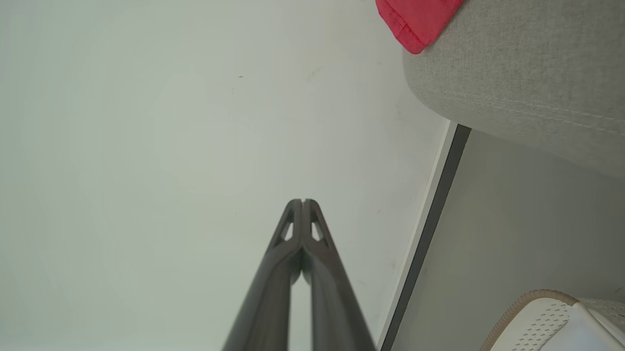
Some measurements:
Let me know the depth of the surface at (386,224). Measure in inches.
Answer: 30.9
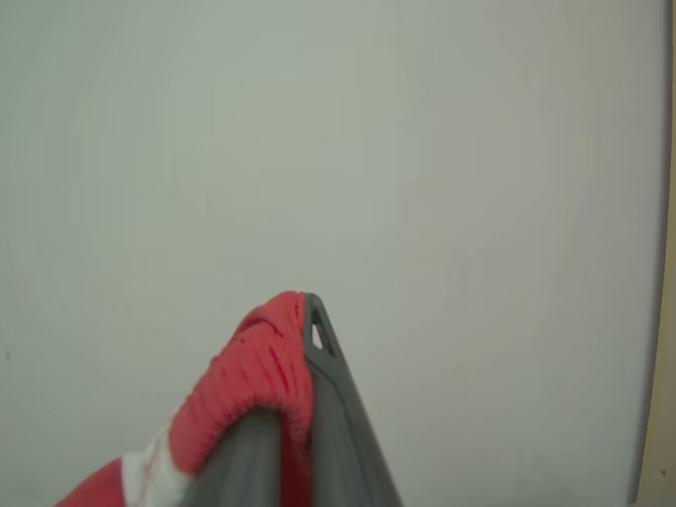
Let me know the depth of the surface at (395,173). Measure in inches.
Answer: 21.0
